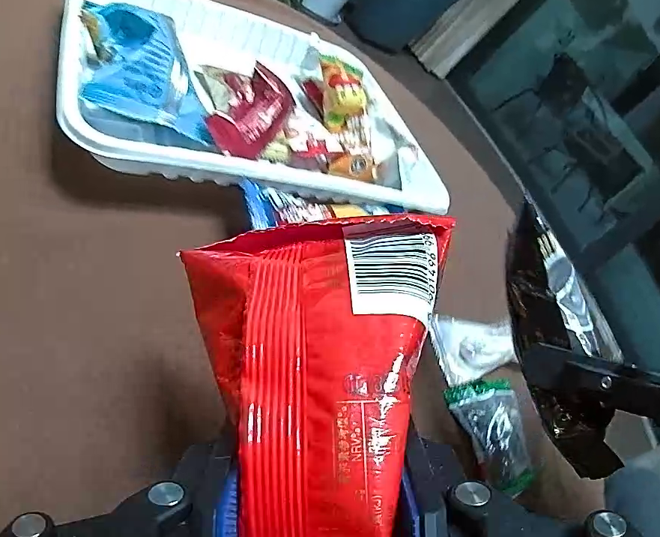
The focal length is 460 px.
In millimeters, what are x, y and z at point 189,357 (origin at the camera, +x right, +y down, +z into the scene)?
(-58, 36, 184)

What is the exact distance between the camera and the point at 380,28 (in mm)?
2248

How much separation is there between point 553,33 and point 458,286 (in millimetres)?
2932

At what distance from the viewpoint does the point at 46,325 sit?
0.151 meters

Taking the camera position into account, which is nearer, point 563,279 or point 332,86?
point 563,279

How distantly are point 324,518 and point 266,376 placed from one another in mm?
31

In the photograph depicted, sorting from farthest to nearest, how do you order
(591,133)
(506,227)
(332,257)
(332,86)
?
1. (591,133)
2. (506,227)
3. (332,86)
4. (332,257)

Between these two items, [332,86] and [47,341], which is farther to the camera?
[332,86]

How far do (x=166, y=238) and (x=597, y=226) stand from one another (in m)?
2.979

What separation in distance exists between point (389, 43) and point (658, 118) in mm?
1759

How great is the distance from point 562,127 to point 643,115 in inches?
22.36

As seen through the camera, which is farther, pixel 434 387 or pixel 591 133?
pixel 591 133

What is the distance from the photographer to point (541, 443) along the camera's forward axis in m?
0.305

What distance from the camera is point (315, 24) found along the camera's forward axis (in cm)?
49.3

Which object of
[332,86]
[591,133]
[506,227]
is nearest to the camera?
[332,86]

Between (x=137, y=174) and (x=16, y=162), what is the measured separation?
65 millimetres

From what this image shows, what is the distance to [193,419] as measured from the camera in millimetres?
169

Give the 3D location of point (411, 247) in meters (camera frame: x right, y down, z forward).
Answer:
(0.020, -0.005, 0.114)

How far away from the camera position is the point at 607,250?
2382mm

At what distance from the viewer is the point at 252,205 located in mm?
239

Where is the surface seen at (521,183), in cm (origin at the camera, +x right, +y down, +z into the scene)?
(119.8, -54.0, 269.7)

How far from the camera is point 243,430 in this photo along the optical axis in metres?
0.088

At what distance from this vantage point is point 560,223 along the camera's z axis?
2651 mm
